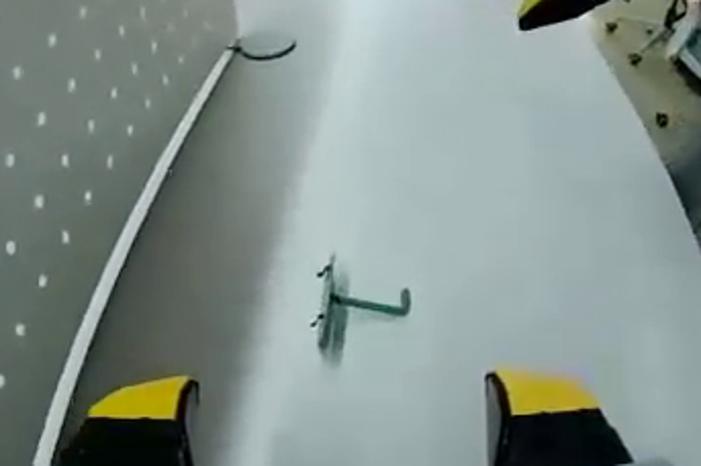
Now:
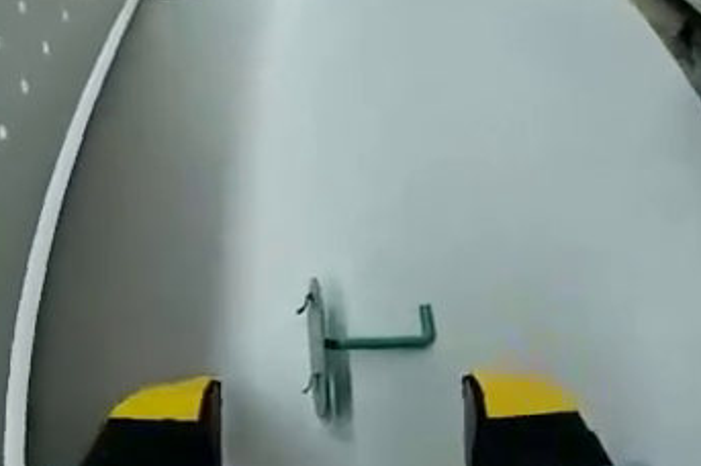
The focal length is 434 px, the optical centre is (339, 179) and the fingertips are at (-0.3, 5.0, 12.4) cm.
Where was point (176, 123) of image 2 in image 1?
[250, 156]
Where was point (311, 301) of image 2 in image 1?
[328, 270]
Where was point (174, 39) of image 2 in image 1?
[254, 96]
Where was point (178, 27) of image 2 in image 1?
[259, 86]
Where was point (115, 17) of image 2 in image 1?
[211, 69]
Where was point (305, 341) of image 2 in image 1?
[319, 293]
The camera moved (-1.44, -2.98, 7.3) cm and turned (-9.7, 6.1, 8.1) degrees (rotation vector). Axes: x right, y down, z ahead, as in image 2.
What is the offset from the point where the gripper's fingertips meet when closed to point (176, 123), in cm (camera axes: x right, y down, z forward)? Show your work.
Same point in image 1: (250, 156)
Lens distortion: too large to triangulate
Depth ≈ 19.7 cm
Right of the camera ≈ -7.8 cm
Down from the camera ≈ -2.7 cm
Offset = (right, down, depth) - fingertips = (-7.8, -2.7, 19.7) - (-0.3, 5.0, 12.4) = (-7.5, -7.7, 7.3) cm
Between the fingers? no
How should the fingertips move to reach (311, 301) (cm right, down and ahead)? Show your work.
Same point in image 1: (328, 270)
Lens distortion: small
Corrected for the turn = (328, 270) rotated by (9.7, -6.1, -8.1) degrees = (290, 200)
Parallax in y = 200 - 301 = -101 px
Pixels from centre = 200 - 179 = 21 px
Depth = (focal length * move down - pixels from centre * move ahead) / parallax = (434 * (-2.98) - 21 * 7.3) / (-101) = (-1293.32 - 153.3) / (-101) = -1446.62 / (-101) = 14.3 cm
Right of the camera = (x - centre x) * depth / focal length = (311 - 339) * 14.3 / 434 = -0.9 cm
Down from the camera = (y - centre y) * depth / focal length = (301 - 179) * 14.3 / 434 = 4.0 cm
Offset = (right, down, depth) - fingertips = (-0.9, 4.0, 14.3) - (-0.3, 5.0, 12.4) = (-0.6, -1.0, 1.9) cm
Between the fingers? no
